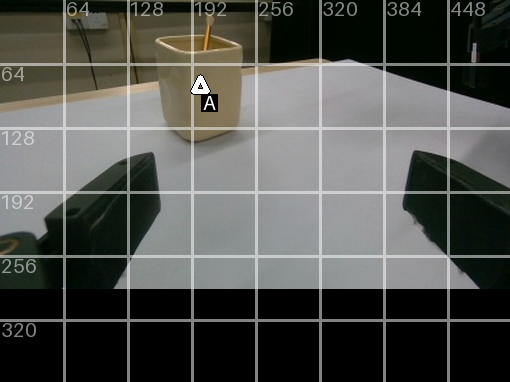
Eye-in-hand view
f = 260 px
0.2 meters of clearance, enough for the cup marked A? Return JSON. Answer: {"value": true}
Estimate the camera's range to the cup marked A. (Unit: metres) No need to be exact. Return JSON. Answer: {"value_m": 0.28}
